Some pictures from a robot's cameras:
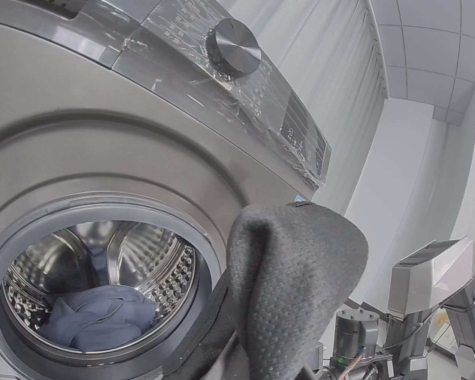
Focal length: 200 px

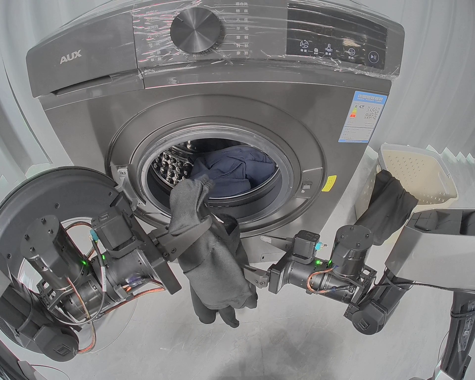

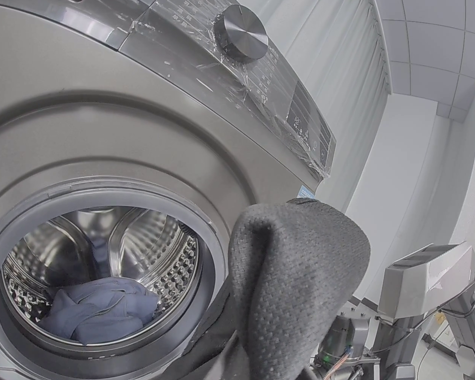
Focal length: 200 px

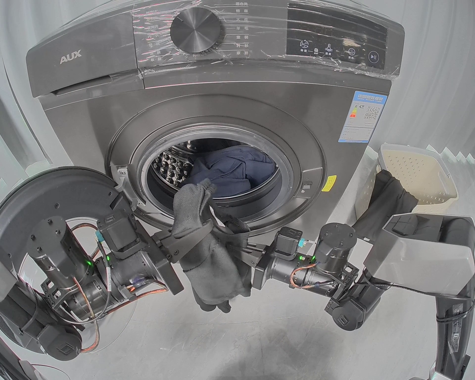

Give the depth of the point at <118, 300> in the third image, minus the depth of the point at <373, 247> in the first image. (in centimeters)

-154.7 centimetres.

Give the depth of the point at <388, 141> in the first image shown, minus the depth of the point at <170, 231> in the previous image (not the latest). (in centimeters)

157.3 centimetres.

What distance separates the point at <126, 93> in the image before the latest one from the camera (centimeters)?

13.6 centimetres.

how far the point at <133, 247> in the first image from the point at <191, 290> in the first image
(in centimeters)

24.8 centimetres.

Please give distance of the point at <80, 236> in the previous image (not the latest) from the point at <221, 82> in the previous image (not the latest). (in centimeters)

43.1 centimetres.

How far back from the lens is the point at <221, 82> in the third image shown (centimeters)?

18.0 centimetres.

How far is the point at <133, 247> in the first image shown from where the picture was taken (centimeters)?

47.8 centimetres.

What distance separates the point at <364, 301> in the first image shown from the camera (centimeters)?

181.4 centimetres.

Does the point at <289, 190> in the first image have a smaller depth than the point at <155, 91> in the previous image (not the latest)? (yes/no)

No.

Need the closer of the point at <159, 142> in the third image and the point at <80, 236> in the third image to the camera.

The point at <159, 142> in the third image.

